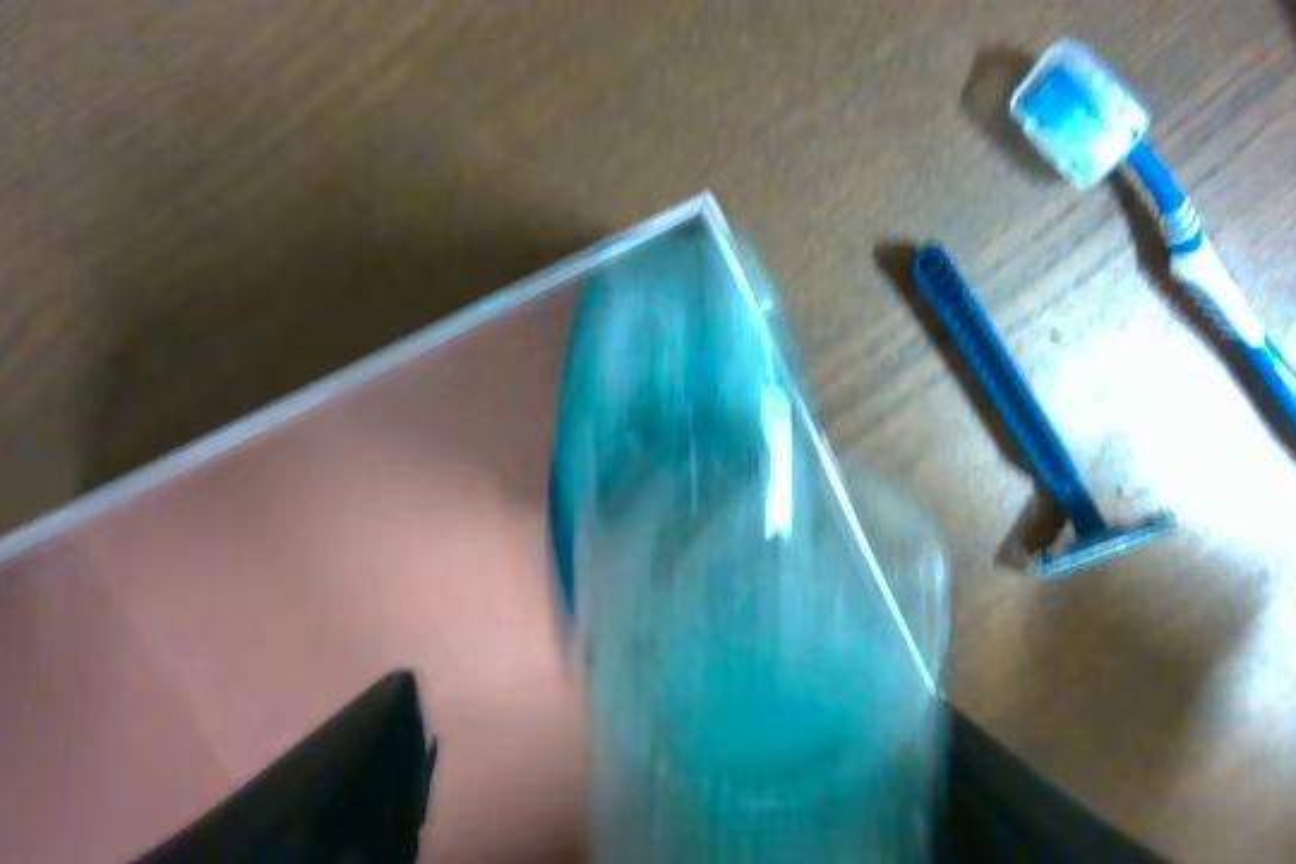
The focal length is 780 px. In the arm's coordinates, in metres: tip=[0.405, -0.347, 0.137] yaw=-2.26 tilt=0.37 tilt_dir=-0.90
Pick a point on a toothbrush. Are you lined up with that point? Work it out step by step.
Toothbrush: at (1074, 106)
Where the gripper would land: (612, 498)
Offset right in the picture ~ 0.128 m
Offset up in the picture ~ 0.115 m
Picture right, in the arm's axes = (cos(yaw), sin(yaw)) = (cos(-2.26), sin(-2.26)) = (-0.636, -0.772)
Picture up, in the arm's axes = (-sin(yaw), cos(yaw)) = (0.772, -0.636)
Move = offset right * picture right + offset up * picture up = 0.128 * (-0.636, -0.772) + 0.115 * (0.772, -0.636) = (0.007, -0.172) m
New position = tip + move = (0.405, -0.347) + (0.007, -0.172) = (0.412, -0.519) m
Length of the move = sqrt(0.007**2 + (-0.172)**2) = 0.172 m
Lined up (within 0.02 m)? 0.172 >= 0.02, so no
